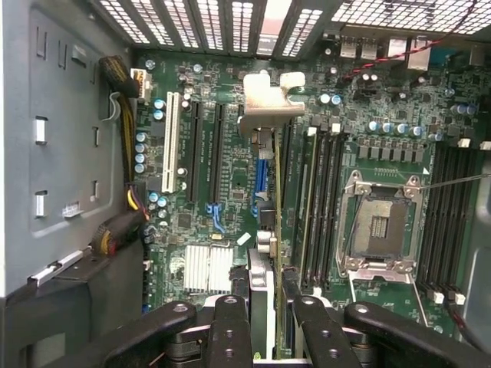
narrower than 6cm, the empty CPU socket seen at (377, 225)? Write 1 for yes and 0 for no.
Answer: 0
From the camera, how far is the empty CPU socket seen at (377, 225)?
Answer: The empty CPU socket seen at (377, 225) lies at roughly 283mm from the camera.
